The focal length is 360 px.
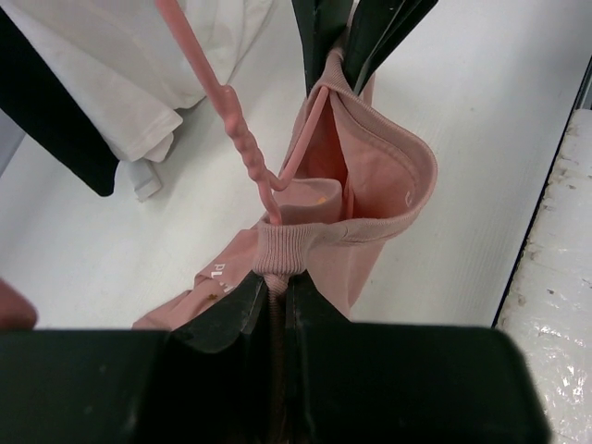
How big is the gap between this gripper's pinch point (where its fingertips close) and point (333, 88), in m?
0.094

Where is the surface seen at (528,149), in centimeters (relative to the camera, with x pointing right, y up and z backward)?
(25.2, 8.4, -38.1)

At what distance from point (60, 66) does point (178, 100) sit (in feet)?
0.511

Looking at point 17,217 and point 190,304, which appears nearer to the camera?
point 190,304

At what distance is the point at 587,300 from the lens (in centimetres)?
33.3

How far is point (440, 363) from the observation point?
32mm

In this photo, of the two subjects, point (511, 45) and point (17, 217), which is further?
point (17, 217)

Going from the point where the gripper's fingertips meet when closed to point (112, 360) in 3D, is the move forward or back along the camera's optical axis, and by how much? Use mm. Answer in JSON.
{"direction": "back", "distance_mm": 115}

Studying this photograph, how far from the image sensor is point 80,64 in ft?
0.984

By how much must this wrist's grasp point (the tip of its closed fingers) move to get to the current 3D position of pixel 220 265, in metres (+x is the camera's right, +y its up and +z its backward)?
(-0.074, -0.024, -0.253)

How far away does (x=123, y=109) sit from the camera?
355 millimetres

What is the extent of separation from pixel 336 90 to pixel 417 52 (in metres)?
0.327

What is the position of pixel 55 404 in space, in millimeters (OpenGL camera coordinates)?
(-20, -15, -30)

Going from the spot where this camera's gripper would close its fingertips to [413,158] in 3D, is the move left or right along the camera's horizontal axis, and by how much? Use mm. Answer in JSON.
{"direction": "right", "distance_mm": 66}

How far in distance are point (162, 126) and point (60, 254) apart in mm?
255

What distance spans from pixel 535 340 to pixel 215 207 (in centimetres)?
37.0

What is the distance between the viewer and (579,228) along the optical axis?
349 millimetres

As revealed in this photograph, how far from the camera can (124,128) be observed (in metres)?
0.374

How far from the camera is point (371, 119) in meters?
0.180

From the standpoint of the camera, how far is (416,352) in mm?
33

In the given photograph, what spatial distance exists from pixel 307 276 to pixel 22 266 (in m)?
0.547

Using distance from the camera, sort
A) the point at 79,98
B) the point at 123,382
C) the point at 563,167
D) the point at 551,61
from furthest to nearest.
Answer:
1. the point at 551,61
2. the point at 563,167
3. the point at 79,98
4. the point at 123,382

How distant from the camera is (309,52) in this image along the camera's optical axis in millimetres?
179

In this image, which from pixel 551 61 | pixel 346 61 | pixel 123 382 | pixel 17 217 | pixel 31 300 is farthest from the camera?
pixel 17 217

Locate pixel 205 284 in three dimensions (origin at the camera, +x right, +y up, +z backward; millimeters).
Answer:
(-94, -62, -396)

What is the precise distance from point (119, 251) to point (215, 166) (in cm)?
16.9
